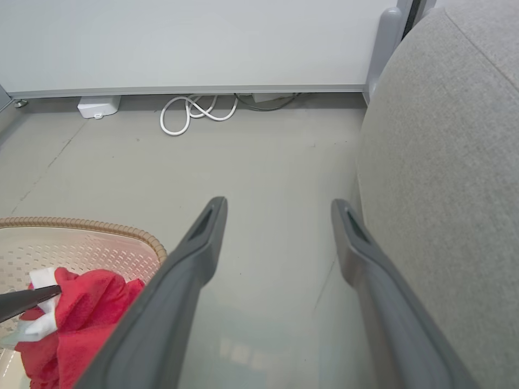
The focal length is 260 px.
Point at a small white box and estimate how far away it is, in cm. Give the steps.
Position in the image: (99, 106)
Edges: (77, 108), (118, 107)
Apparent size = sqrt((118 - 77)**2 + (108 - 107)**2) = 41 px
Real size ~ 10.1 cm
Distance = focal length * real size / apparent size = 260 * 10.1 / 41 = 64.0 cm
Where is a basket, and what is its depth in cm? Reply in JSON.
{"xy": [56, 223], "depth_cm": 31.3}
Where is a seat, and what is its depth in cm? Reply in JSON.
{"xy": [478, 162], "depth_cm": 15.3}
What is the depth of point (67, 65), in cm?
59.3
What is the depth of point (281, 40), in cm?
54.8
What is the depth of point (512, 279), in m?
0.119
